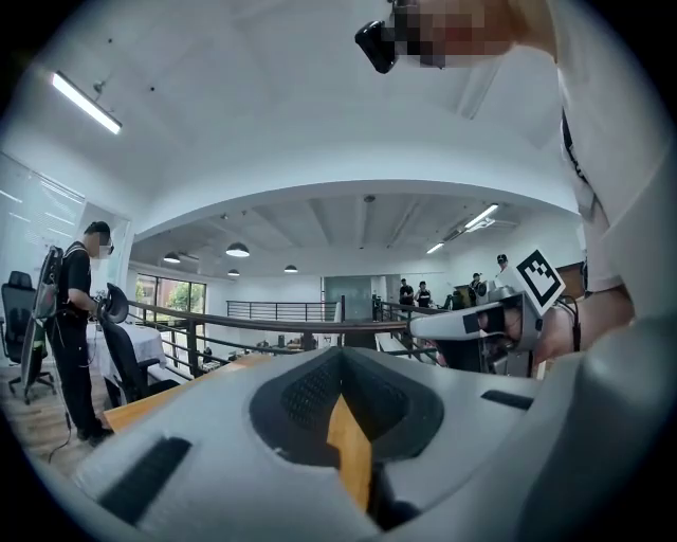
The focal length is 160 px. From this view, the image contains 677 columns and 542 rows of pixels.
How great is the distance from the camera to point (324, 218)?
16.242 feet

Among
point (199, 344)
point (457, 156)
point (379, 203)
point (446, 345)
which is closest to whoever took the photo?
point (446, 345)

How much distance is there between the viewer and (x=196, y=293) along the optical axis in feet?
18.894

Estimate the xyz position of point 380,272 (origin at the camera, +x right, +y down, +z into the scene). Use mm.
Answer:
(1723, 116, 6683)

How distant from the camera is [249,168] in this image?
4.747 feet

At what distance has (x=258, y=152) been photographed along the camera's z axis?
148.7 cm

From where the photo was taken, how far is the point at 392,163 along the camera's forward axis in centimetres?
126.4

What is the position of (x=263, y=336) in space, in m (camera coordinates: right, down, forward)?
(-4.016, 3.509, 7.624)

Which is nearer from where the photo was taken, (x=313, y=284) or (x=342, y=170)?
(x=342, y=170)

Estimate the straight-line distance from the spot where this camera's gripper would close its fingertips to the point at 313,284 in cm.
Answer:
686.1

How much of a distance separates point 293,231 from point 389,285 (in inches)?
178.37

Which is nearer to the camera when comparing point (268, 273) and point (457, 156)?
point (457, 156)

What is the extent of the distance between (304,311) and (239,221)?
4.428 meters

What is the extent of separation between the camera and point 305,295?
6.777 meters

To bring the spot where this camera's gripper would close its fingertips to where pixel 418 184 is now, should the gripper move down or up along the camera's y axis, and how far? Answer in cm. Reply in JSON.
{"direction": "up", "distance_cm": 82.7}

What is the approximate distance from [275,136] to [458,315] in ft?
7.685

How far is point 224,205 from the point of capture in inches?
57.61

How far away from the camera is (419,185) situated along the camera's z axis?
4.167ft

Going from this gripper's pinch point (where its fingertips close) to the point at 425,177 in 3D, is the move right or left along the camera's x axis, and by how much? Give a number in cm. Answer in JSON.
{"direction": "right", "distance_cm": 75.7}

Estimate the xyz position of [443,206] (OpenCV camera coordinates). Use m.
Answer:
(2.879, -1.748, 3.808)

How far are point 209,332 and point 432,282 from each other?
34.297 feet

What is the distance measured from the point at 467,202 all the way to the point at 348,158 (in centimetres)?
401.9

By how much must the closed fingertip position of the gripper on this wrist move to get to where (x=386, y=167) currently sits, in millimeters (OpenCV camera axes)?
(411, -971, 1151)

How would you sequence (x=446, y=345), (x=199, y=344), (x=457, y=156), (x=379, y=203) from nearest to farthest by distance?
1. (x=446, y=345)
2. (x=457, y=156)
3. (x=379, y=203)
4. (x=199, y=344)

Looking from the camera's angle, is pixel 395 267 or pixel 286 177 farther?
pixel 395 267

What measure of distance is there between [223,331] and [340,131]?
937.5 centimetres

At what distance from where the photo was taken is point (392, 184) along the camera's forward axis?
129.3cm
